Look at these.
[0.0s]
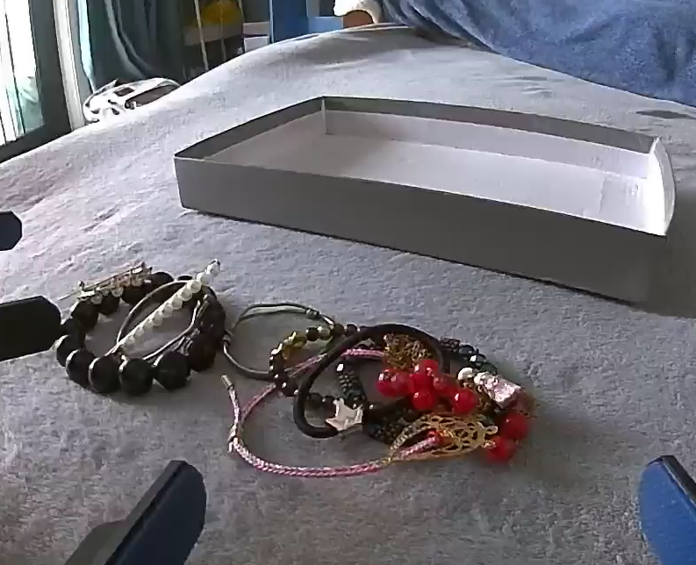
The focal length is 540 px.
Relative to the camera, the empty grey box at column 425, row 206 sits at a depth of two hundred fifty-nine millimetres.
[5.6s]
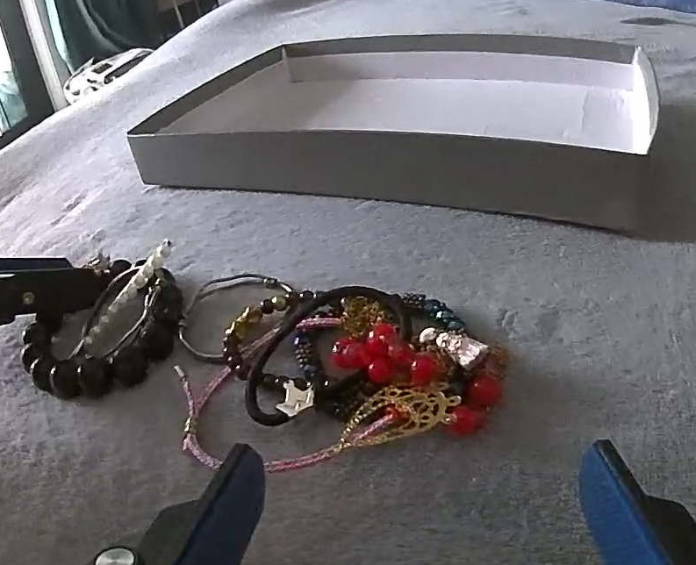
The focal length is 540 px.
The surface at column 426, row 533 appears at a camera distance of one hundred twenty-four millimetres.
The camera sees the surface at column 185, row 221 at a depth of two hundred eighty-three millimetres.
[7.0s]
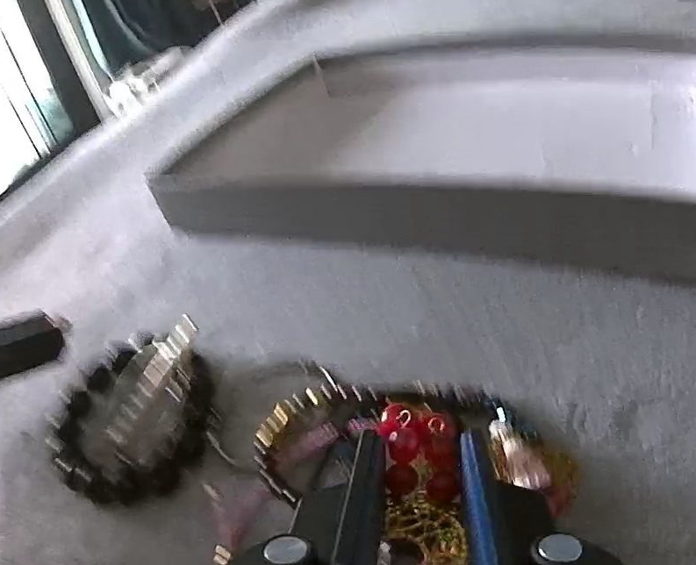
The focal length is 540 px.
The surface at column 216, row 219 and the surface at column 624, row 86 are two hundred fifty-five millimetres apart.
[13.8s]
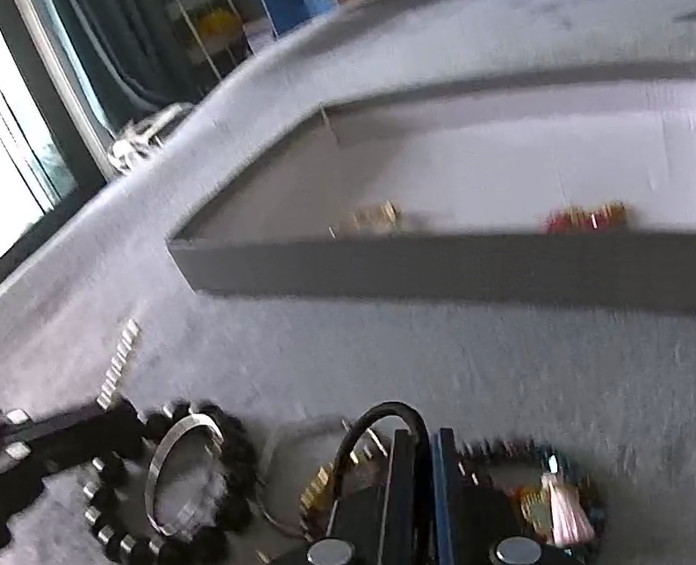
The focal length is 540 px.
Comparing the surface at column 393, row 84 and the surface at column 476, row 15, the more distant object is the surface at column 476, row 15.
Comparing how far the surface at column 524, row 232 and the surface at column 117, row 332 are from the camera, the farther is the surface at column 117, row 332.
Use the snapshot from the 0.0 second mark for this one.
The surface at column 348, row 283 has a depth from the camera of two hundred fifty-seven millimetres.
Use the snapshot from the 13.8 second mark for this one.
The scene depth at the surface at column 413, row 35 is seven hundred millimetres.
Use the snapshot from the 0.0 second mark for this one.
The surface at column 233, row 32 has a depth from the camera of two thousand one hundred ninety-two millimetres.
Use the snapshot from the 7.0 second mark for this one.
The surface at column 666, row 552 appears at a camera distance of one hundred four millimetres.
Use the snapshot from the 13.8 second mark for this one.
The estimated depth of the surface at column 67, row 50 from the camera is one thousand seven hundred twenty-seven millimetres.
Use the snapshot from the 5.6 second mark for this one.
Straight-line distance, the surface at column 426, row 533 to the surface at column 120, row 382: one hundred twenty-four millimetres.
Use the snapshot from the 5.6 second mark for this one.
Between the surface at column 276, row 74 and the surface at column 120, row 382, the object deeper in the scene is the surface at column 276, row 74.
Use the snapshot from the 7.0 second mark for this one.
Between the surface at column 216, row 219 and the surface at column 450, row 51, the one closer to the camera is the surface at column 216, row 219.
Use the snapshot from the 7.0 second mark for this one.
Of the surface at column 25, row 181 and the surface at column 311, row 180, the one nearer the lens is the surface at column 311, row 180.
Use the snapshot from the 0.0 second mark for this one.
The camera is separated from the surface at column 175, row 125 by five hundred forty-one millimetres.
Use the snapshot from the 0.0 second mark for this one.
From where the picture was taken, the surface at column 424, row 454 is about one hundred fifty-seven millimetres away.
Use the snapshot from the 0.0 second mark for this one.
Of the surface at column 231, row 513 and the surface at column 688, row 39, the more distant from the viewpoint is the surface at column 688, row 39.
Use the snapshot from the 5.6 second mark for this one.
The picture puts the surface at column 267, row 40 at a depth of six hundred twenty-two millimetres.
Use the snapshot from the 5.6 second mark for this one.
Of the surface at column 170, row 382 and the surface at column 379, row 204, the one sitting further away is the surface at column 379, row 204.
